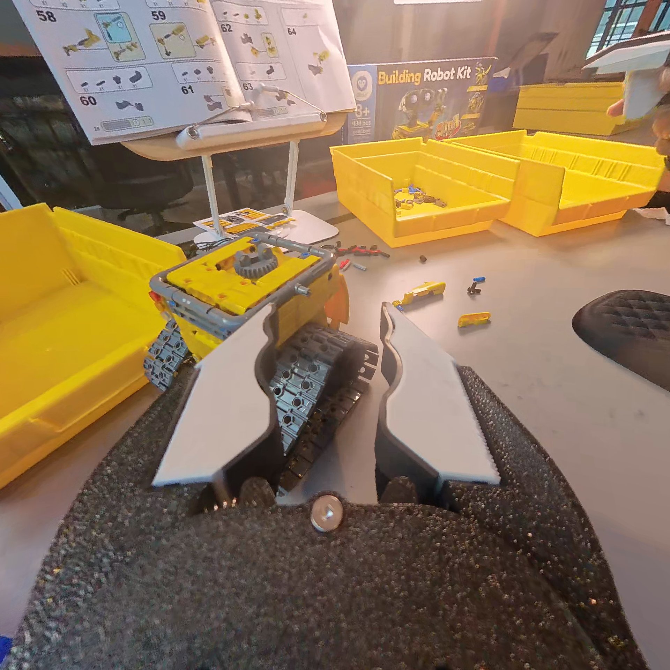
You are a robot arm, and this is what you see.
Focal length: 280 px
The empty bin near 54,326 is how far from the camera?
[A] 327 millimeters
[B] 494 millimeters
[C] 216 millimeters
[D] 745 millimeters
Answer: [A]
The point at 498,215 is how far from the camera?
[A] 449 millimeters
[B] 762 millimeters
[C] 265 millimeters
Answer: [A]
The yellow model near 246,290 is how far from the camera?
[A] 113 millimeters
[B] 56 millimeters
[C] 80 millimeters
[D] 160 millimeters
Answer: [D]
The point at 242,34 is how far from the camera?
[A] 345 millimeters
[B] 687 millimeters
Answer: [A]
